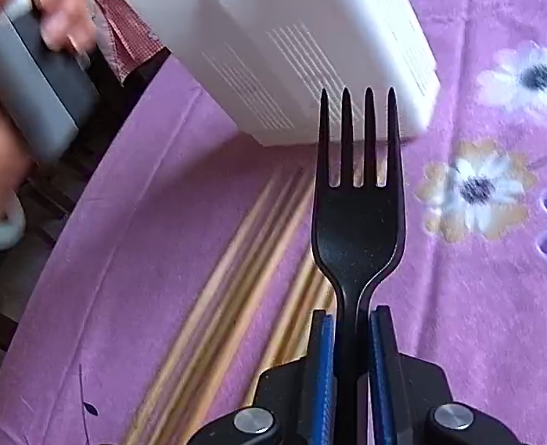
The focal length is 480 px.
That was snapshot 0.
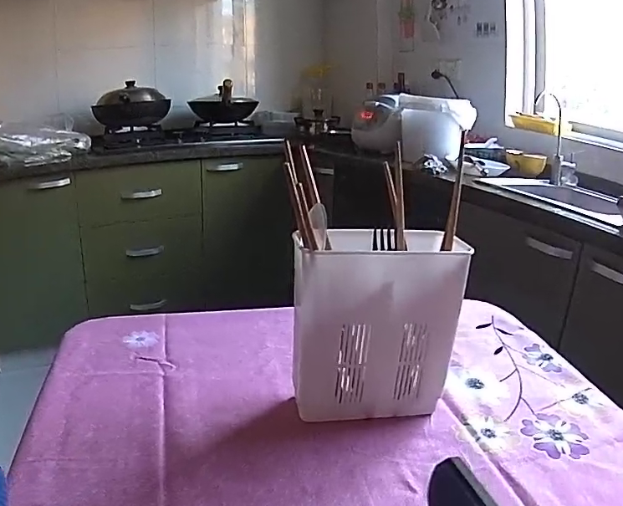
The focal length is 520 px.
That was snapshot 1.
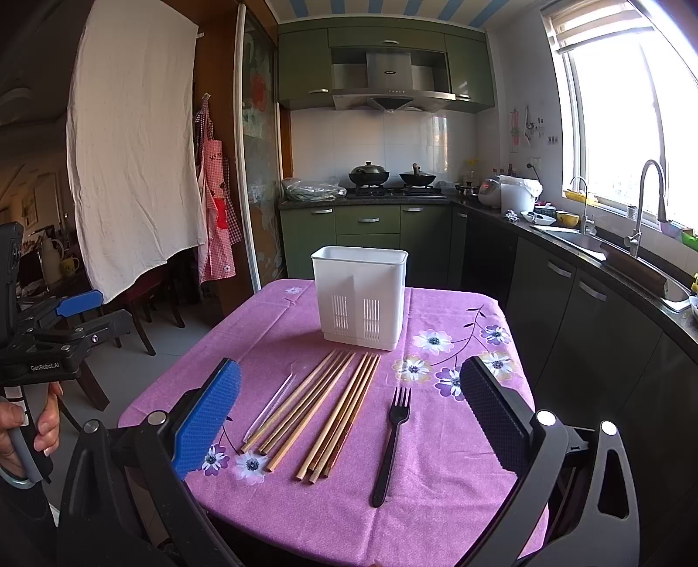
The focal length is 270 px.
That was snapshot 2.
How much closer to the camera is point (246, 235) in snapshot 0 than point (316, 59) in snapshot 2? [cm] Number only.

121.0

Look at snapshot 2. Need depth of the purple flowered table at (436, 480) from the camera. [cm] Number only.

22.4

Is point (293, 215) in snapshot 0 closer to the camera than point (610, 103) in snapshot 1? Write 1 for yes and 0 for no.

1

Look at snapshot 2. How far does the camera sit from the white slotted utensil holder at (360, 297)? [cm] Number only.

41.3

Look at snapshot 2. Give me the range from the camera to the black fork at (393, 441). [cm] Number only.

27.8

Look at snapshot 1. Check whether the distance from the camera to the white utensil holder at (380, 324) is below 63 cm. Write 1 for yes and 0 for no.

1

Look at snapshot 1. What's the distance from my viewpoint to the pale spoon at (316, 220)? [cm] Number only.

41.7

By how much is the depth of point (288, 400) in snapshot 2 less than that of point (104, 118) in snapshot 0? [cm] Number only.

180.6

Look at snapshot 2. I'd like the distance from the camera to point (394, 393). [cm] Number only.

35.3

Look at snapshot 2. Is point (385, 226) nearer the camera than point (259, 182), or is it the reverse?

point (259, 182)

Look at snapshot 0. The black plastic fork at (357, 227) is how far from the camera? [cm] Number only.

13.3

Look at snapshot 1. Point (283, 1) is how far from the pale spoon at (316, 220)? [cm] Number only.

239.3

